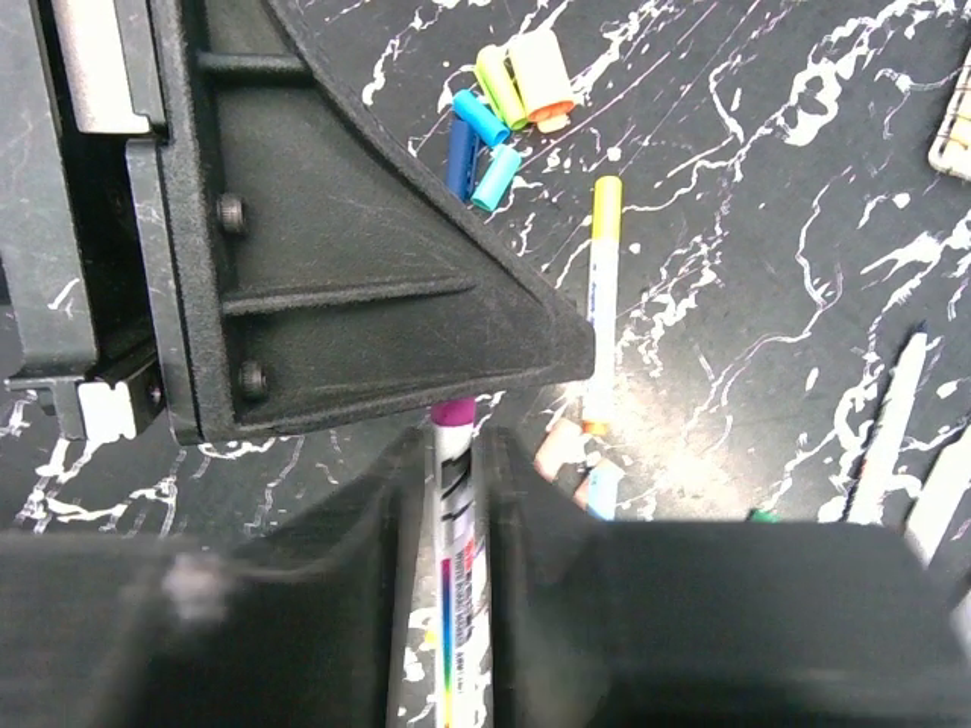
Operator: How far to the left or right of where the gripper is pointing is the white pen @ (898, 401) in cm? Number only. Use signs: + is right.
Robot: 19.5
Operator: How far off is the purple cap from the hand's fingertips in cm? Number only.
Robot: 0.9
Operator: From the fingertips, how far forward (along the gripper axis) is the white pen @ (898, 401) in cm? Number only.
Robot: 7.3
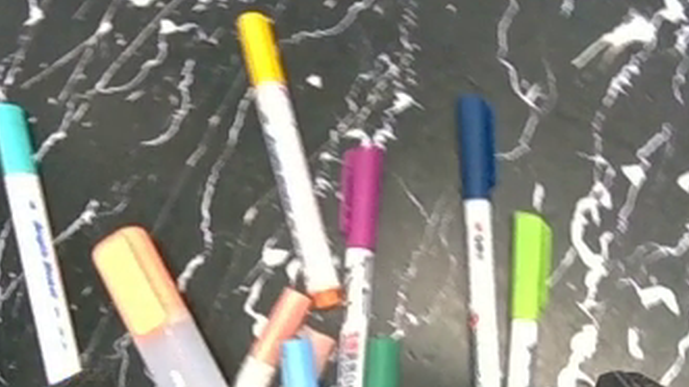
Operator: How far to the left or right of where the gripper is pointing is the orange cap @ (142, 290) in cm? Number only. Positive means right.
Robot: -8.6
Operator: How far off is the orange highlighter @ (180, 363) from the hand's fingertips in cm? Number only.
Robot: 17.1
Operator: From the fingertips, how far forward (along the gripper axis) is the yellow cap @ (254, 26) in cm? Number only.
Robot: 21.1
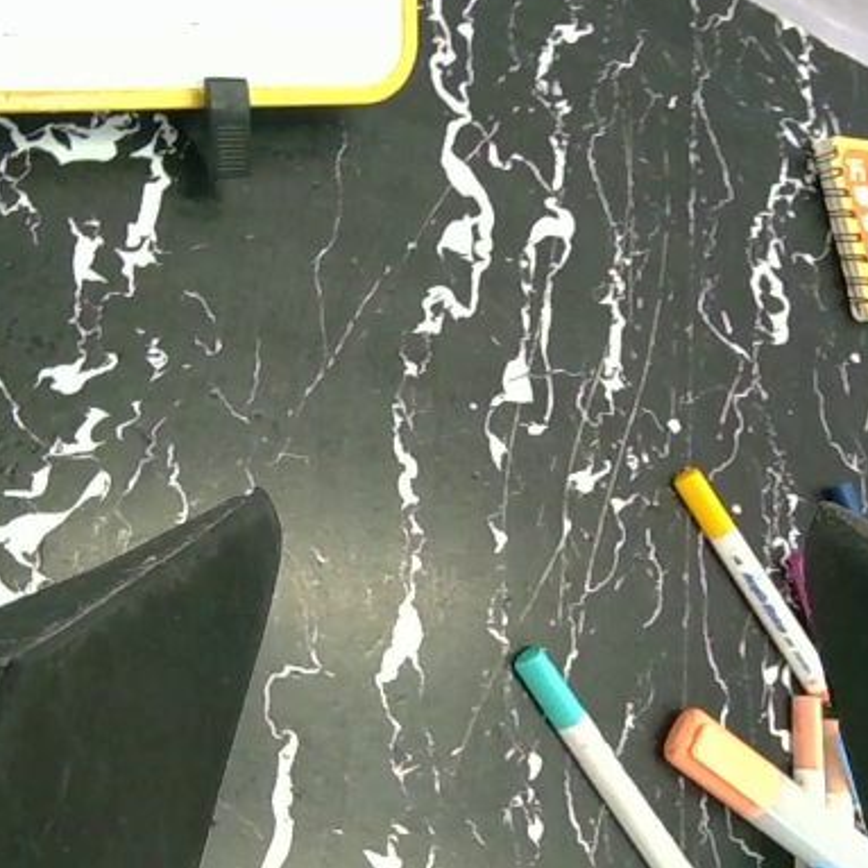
Operator: How far to the left or right of where the gripper is pointing is the orange highlighter @ (705, 751) in cm? Number only. Use signs: + is right.
Robot: 6.3
Operator: How far off is the yellow cap @ (690, 483) from the hand's fingertips in cm? Number only.
Robot: 24.0
Operator: From the fingertips, how far forward (along the gripper axis) is the teal cap @ (533, 665) in cm? Number only.
Robot: 5.3
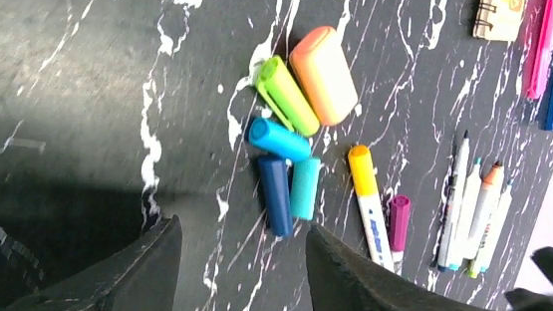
Operator: How far to the left or right of where the gripper is pointing is the purple pen cap in cm? Number only. Positive means right.
Robot: 10.8
Operator: How far off is the green-capped pen from the hand's fingertips in cm? Number only.
Robot: 6.0
Operator: From the fingertips, how far forward (along the gripper axis) is the purple pen cap in cm? Number only.
Robot: 8.1
